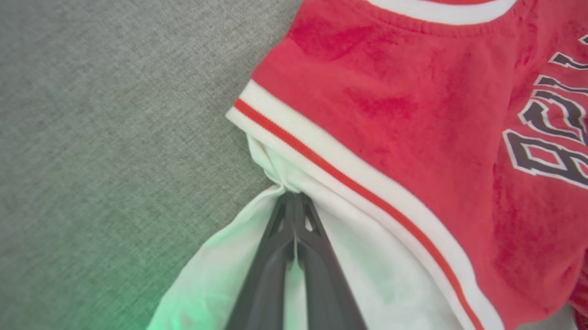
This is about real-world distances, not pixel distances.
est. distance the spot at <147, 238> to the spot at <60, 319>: 41 mm.
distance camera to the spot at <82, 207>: 88 mm.
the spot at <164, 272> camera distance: 95 mm.
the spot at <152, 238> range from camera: 94 mm.
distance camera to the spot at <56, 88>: 88 mm.
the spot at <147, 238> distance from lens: 94 mm.
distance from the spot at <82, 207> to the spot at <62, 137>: 27 mm.
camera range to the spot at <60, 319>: 84 mm.
